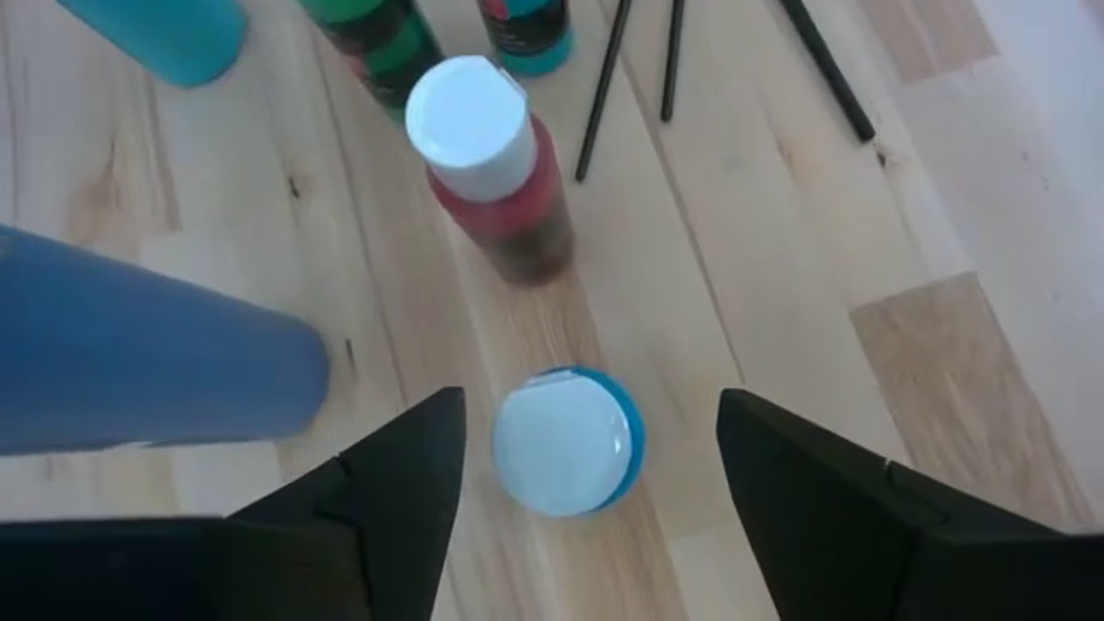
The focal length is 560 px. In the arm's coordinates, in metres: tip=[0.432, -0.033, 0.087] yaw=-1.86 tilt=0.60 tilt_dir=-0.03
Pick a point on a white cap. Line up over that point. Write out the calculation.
White cap: at (566, 439)
Spot straight below the gripper: (607, 413)
Gap right in the picture ≈ -0.007 m
Gap up in the picture ≈ -0.004 m
Picture right, in the arm's axes = (cos(yaw), sin(yaw)) = (cos(-1.86), sin(-1.86)) = (-0.285, -0.958)
Picture up, in the arm's axes = (-sin(yaw), cos(yaw)) = (0.958, -0.285)
Move = gap right × picture right + gap up × picture up = -0.007 × (-0.285, -0.958) + (-0.004) × (0.958, -0.285) = (-0.002, 0.008) m
New position = tip + move = (0.432, -0.033) + (-0.002, 0.008) = (0.430, -0.025) m
Distance to move = √((-0.002)² + 0.008²) = 0.008 m
Lined up already (within 0.02 m)? 0.008 < 0.02, so yes
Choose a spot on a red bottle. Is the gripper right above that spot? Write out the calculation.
Red bottle: at (492, 164)
Spot straight below the gripper: (607, 413)
Gap right in the picture ≈ -0.023 m
Gap up in the picture ≈ 0.054 m
Picture right, in the arm's axes = (cos(yaw), sin(yaw)) = (cos(-1.86), sin(-1.86)) = (-0.285, -0.958)
Picture up, in the arm's axes = (-sin(yaw), cos(yaw)) = (0.958, -0.285)
Move = gap right × picture right + gap up × picture up = -0.023 × (-0.285, -0.958) + 0.054 × (0.958, -0.285) = (0.058, 0.007) m
New position = tip + move = (0.432, -0.033) + (0.058, 0.007) = (0.490, -0.026) m
Distance to move = √(0.058² + 0.007²) = 0.058 m
Lined up (within 0.02 m)? 0.058 ≥ 0.02, so no
